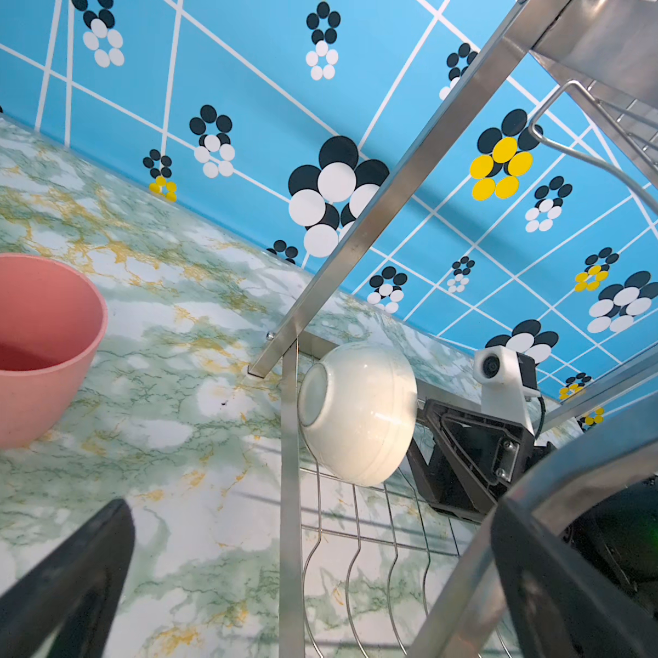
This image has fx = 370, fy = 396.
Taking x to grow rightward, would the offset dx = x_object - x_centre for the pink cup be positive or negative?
negative

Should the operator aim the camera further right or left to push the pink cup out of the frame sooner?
right

